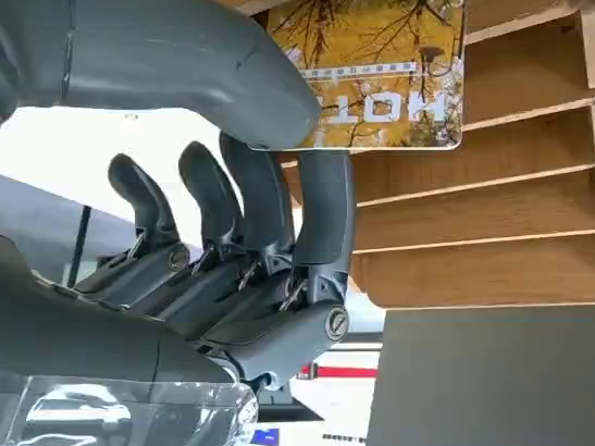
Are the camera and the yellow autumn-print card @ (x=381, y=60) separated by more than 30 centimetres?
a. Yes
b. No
b. No
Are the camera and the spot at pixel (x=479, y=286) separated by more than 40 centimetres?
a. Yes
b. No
b. No
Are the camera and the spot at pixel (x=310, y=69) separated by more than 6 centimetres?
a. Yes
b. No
a. Yes
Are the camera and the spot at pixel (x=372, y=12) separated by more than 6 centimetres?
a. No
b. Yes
b. Yes
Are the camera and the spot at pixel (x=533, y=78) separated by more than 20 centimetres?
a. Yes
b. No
b. No
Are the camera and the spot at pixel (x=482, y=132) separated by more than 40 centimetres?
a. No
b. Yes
a. No
